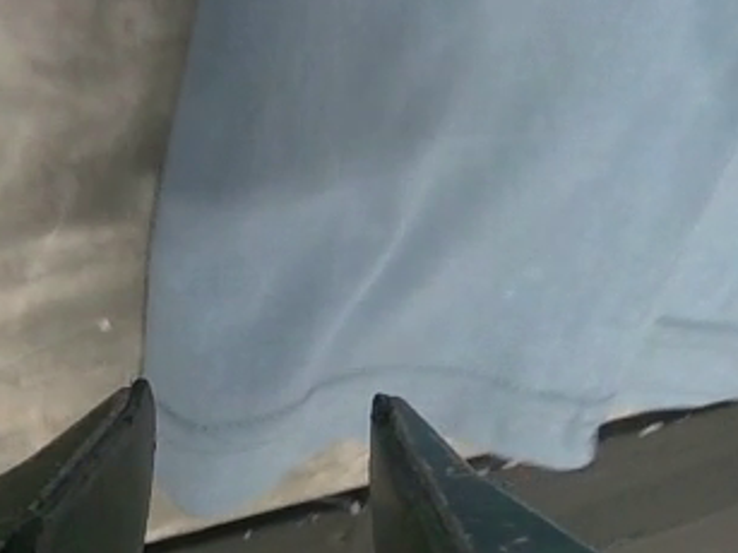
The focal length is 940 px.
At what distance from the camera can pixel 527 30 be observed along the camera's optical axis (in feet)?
0.608

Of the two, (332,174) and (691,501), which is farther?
(691,501)

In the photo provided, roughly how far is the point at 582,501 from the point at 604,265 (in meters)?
0.120

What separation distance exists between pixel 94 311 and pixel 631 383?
0.164 meters

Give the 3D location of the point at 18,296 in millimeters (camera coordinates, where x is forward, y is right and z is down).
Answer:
(176, -67, 4)

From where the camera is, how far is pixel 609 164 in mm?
215

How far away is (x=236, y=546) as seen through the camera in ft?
0.850

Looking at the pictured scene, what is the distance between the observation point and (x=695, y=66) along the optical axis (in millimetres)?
210

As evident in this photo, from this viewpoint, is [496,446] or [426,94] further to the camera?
[496,446]

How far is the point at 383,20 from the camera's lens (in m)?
0.170

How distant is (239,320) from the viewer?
196 millimetres

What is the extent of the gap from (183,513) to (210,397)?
52 millimetres

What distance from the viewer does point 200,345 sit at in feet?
0.645

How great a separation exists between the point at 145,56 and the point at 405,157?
58 millimetres

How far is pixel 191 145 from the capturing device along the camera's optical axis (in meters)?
0.170

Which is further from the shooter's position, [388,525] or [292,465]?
[292,465]

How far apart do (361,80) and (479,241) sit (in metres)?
0.053

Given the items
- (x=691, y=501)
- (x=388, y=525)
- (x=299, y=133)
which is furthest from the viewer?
(x=691, y=501)

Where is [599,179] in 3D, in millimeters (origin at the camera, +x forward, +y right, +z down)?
(216, 51, -22)

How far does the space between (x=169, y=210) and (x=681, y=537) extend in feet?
0.906

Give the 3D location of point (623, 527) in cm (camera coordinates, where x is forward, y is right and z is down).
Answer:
(34.6, 9.2, 9.1)

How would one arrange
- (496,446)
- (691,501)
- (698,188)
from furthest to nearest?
(691,501) > (496,446) > (698,188)

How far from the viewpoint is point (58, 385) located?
0.194 metres
